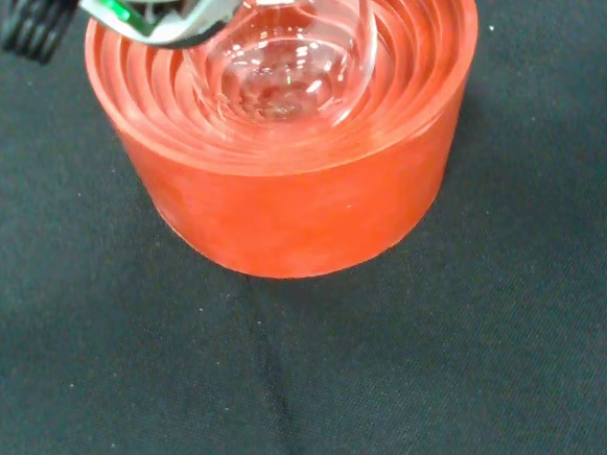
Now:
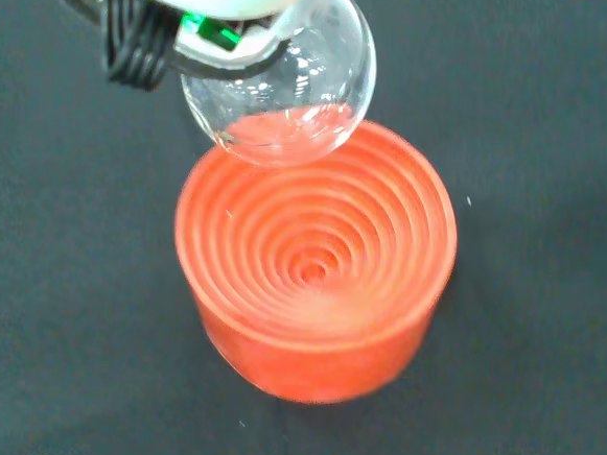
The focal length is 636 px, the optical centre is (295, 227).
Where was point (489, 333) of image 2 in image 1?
[524, 178]
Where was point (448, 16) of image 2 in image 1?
out of view
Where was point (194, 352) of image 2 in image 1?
[136, 227]
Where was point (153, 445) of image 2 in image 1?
[82, 343]
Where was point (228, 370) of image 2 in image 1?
[181, 246]
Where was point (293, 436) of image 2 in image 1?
[270, 321]
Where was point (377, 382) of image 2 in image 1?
[379, 243]
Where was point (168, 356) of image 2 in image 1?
[102, 234]
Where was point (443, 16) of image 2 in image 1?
out of view
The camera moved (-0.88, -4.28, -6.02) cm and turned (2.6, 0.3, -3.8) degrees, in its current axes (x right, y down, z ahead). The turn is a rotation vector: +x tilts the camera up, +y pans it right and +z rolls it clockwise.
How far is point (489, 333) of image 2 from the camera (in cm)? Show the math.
Same point in image 1: (524, 178)
Lens distortion: small
With the camera's turn undone = (524, 178) rotated by (-2.6, -0.3, 3.8) degrees = (522, 222)
Parallax in y = 222 - 333 = -111 px
Pixels from centre = 222 - 227 = -5 px
Depth = (focal length · move down - pixels from centre · move ahead) / parallax = (636 · (-4.28) - (-5) · (-6.02)) / (-111) = (-2722.08 - 30.1) / (-111) = -2752.18 / (-111) = 24.8 cm
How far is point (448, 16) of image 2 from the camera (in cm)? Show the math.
Same point in image 1: out of view, so can't triangulate
Estimated depth ≈ 34.5 cm
